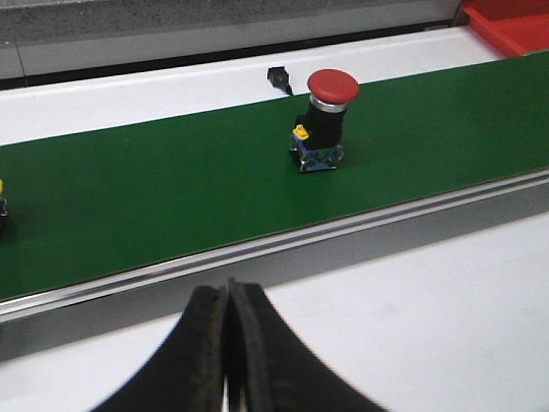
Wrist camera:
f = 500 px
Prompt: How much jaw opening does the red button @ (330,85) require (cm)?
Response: Approximately 4 centimeters.

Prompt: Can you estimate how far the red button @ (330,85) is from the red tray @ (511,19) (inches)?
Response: Approximately 21 inches.

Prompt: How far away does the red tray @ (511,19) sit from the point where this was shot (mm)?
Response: Approximately 729 millimeters.

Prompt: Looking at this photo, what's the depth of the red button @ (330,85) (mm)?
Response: Approximately 359 millimeters.

